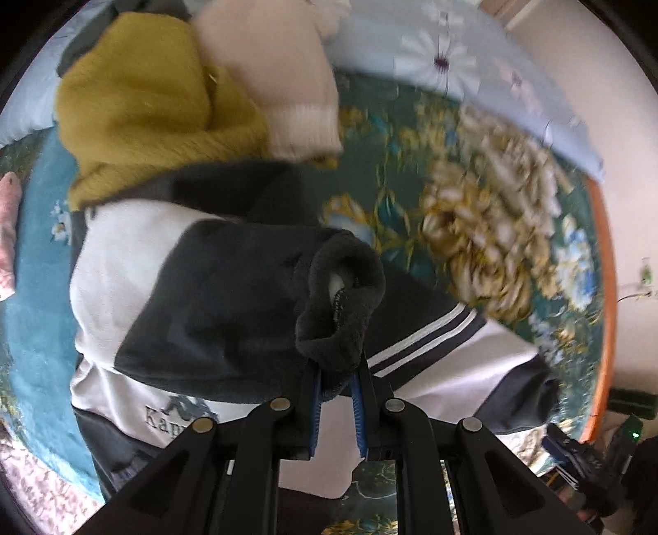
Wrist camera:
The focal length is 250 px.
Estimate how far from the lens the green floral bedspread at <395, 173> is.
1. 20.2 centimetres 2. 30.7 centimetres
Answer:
2
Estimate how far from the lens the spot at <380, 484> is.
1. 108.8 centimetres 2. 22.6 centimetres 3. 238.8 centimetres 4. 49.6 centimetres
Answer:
2
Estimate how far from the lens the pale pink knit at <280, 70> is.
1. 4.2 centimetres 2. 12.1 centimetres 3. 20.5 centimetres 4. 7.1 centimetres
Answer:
3
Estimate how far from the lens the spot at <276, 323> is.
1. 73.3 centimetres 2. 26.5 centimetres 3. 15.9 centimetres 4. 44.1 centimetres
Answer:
3
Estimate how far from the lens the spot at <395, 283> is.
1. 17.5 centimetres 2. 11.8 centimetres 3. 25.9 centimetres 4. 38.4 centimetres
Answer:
3
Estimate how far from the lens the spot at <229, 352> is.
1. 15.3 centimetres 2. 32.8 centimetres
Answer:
1
